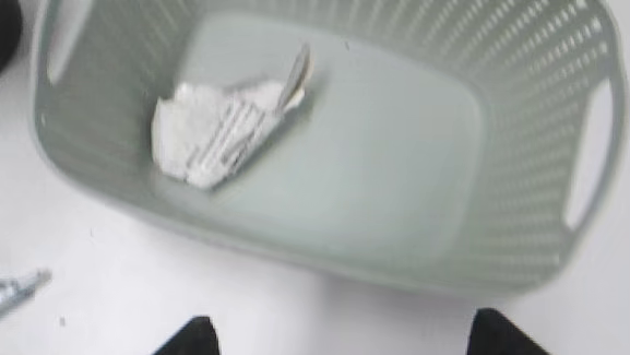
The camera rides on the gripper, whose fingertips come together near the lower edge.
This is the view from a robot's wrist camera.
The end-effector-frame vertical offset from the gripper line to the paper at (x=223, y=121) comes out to 1.7 centimetres up.
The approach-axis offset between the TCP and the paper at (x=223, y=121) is 17.0 centimetres.
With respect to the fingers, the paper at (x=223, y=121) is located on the left.
